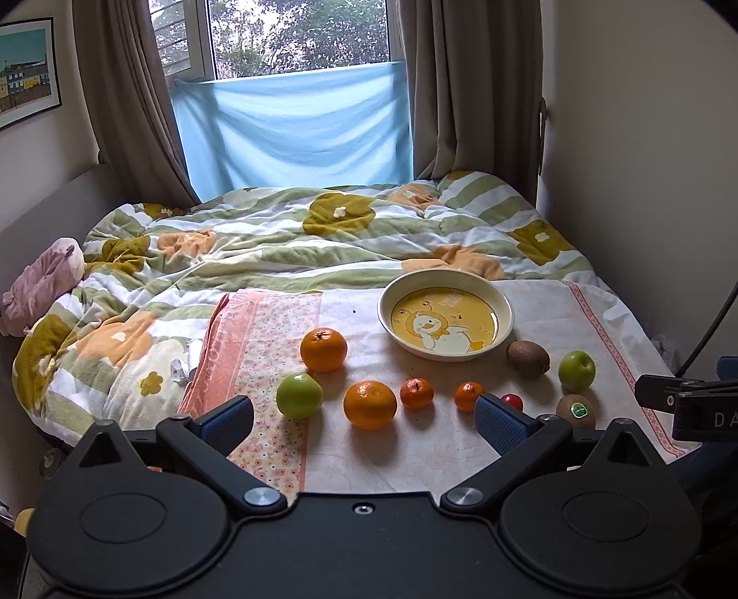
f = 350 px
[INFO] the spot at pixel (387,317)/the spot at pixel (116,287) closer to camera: The spot at pixel (387,317).
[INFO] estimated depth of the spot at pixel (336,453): 14.0 inches.
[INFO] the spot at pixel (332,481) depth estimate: 12.9 inches.
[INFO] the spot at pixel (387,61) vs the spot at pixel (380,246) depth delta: 10.4 inches.
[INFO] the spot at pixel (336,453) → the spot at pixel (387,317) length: 8.4 inches.
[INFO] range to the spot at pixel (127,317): 34.1 inches.
